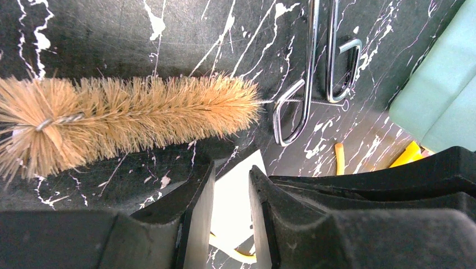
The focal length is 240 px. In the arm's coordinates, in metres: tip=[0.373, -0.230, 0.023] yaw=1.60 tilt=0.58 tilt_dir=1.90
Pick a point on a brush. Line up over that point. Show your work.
Brush: at (74, 123)
Going straight down, the gripper lands at: (224, 159)
Error right in the picture ~ -0.061 m
Error up in the picture ~ 0.070 m
Picture right, in the arm's axes = (cos(yaw), sin(yaw)) = (cos(1.60), sin(1.60)) = (-0.029, 1.000)
Picture up, in the arm's axes = (-sin(yaw), cos(yaw)) = (-1.000, -0.029)
Move = error right * picture right + error up * picture up = -0.061 * (-0.029, 1.000) + 0.070 * (-1.000, -0.029) = (-0.068, -0.063) m
New position = tip + move = (0.373, -0.230) + (-0.068, -0.063) = (0.305, -0.293) m
Distance to move = sqrt((-0.068)**2 + (-0.063)**2) = 0.093 m
Already lined up (within 0.02 m)? 0.093 >= 0.02, so no
